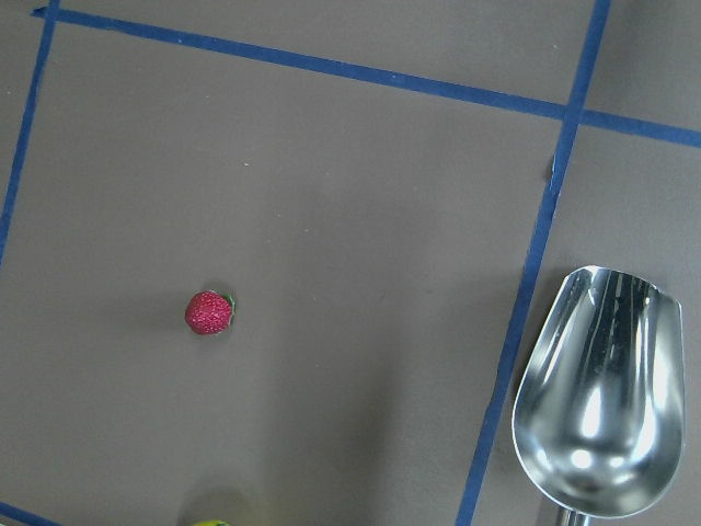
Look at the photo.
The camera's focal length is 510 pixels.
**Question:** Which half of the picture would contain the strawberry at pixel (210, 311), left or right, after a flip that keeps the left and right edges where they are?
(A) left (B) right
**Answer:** (A) left

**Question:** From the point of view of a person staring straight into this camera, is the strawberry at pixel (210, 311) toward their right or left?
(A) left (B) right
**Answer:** (B) right

